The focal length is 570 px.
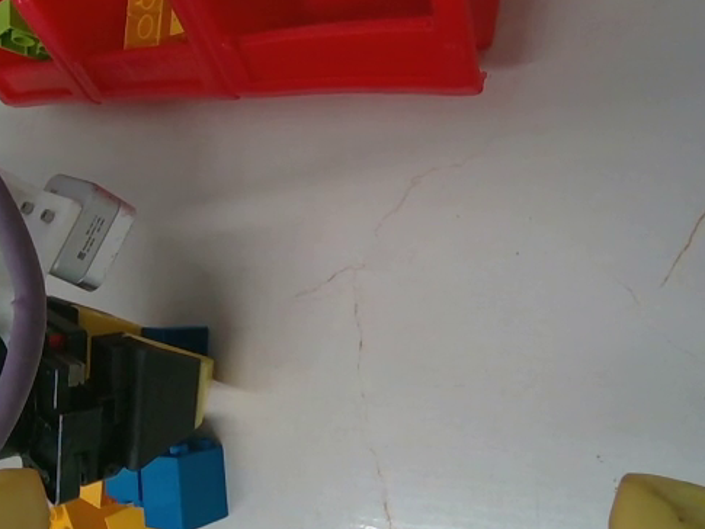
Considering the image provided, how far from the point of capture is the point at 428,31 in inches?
7.77

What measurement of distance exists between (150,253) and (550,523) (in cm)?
26.3

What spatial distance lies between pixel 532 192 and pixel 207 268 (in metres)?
0.181

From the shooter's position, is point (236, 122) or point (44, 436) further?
point (236, 122)

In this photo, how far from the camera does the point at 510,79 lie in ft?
0.746

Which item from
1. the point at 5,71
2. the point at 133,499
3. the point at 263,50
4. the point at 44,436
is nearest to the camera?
the point at 44,436

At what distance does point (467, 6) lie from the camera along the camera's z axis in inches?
7.30

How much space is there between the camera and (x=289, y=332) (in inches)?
11.09

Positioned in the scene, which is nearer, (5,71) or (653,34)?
(653,34)

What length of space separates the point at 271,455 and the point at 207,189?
15.0cm

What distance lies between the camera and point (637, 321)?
197 mm

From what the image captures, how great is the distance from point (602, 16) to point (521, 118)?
0.042 metres

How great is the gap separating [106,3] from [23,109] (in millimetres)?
180

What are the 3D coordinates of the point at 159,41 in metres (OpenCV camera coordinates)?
(-0.105, -0.121, 0.311)

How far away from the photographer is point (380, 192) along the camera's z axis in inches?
10.15

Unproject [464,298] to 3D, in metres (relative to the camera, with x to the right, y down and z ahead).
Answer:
(0.045, 0.014, 0.232)

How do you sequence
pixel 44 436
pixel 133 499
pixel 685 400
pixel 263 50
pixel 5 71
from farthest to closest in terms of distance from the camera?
pixel 5 71, pixel 133 499, pixel 263 50, pixel 44 436, pixel 685 400

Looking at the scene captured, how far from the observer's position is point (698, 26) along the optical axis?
194 millimetres

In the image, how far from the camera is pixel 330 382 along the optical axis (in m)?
0.266

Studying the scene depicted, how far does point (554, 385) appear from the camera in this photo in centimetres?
21.1

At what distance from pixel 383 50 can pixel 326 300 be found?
11.3 centimetres

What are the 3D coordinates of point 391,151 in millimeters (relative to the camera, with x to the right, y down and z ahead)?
(17, -49, 256)

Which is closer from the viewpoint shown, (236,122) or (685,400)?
(685,400)
